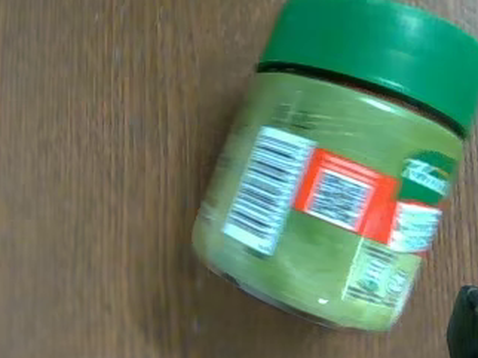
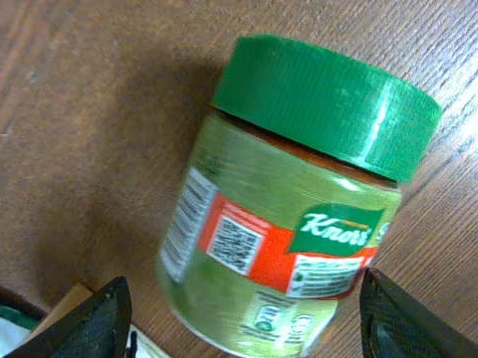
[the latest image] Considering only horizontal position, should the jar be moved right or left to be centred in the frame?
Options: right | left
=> left
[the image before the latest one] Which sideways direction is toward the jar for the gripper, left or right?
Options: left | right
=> right
